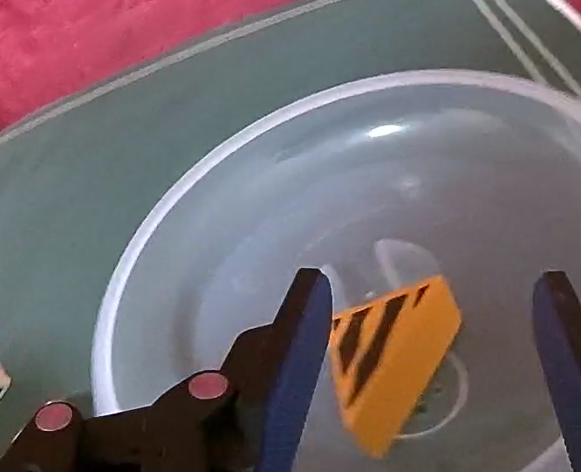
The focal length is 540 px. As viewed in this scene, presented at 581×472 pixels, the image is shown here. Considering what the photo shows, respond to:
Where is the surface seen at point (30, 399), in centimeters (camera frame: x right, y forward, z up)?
(-14.4, 25.8, -9.1)

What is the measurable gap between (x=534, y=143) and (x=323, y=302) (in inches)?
5.59

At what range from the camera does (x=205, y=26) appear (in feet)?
1.752

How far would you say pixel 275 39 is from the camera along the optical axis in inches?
17.62

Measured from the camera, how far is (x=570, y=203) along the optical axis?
189mm

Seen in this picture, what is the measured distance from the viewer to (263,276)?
24.8 cm

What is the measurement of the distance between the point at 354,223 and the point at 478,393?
0.104m

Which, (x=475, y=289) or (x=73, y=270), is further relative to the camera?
(x=73, y=270)

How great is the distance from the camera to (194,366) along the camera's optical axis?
22.6 centimetres

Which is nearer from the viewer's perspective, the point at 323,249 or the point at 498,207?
the point at 498,207

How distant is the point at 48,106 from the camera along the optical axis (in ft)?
1.949

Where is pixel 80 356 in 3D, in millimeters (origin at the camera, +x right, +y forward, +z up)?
(-113, 266, -66)

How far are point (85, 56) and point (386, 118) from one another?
1.458ft

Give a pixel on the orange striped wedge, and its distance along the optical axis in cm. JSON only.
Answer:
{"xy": [386, 359], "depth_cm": 15.5}

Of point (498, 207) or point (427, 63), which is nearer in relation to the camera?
point (498, 207)

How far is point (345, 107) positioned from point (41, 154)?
1.188 feet

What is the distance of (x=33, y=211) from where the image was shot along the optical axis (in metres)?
0.407

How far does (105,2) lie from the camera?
52.4 centimetres
